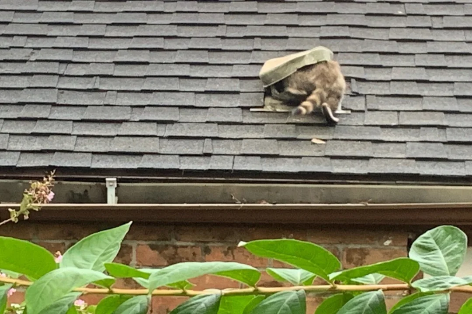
(1) Which is the more distant of the spot at pixel <105, 251> and the spot at pixel <456, 84>?
Solution: The spot at pixel <456, 84> is the more distant one.
(2) Depth reading at the raccoon at <316, 89>?
Solution: Maybe 411 centimetres.
(3) For this image, determine the depth of the gray shingle at <192, 130>.
Solution: The camera is 408 centimetres from the gray shingle at <192, 130>.
